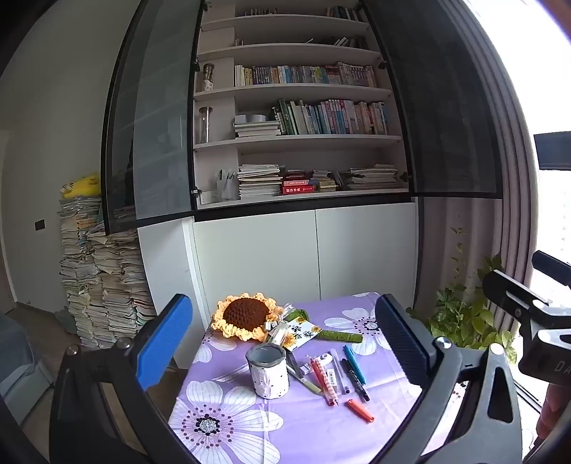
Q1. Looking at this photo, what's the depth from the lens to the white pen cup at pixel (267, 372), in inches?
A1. About 12.8 inches.

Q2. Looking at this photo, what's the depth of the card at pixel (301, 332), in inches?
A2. About 20.7 inches.

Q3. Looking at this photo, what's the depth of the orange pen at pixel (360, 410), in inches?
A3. About 10.7 inches.

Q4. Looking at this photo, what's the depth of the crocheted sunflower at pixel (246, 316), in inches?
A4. About 22.0 inches.

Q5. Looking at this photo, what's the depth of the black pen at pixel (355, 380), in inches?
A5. About 14.1 inches.

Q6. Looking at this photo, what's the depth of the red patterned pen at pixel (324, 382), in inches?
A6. About 14.0 inches.

